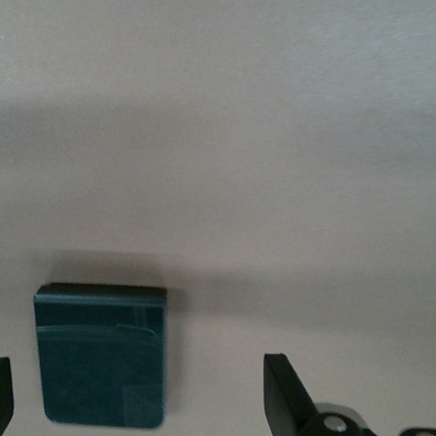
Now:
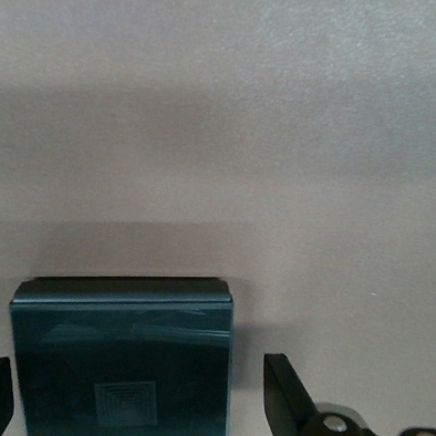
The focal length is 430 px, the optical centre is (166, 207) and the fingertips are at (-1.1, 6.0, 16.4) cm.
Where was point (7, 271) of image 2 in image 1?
[30, 276]
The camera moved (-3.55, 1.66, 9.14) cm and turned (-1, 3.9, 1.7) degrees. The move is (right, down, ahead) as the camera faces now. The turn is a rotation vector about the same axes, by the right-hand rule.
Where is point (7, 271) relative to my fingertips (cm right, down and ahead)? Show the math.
In image 1: (30, 276)
Lens distortion: small
Without the rotation = (30, 276) rotated by (1, -3.9, -1.7) degrees = (0, 274)
Disparity in x = 0 - 7 = -7 px, too small to triangulate
Depth by eye ≈ 14.8 cm
Right of the camera = (x - centre x) × depth / focal length = (7 - 166) × 14.8 / 430 = -5.5 cm
Down from the camera = (y - centre y) × depth / focal length = (271 - 207) × 14.8 / 430 = 2.2 cm
From the fingertips = (right, down, depth) - fingertips = (-5.5, 2.2, 14.8) - (-1.1, 6.0, 16.4) = (-4.4, -3.8, -1.6) cm
Between the fingers? no
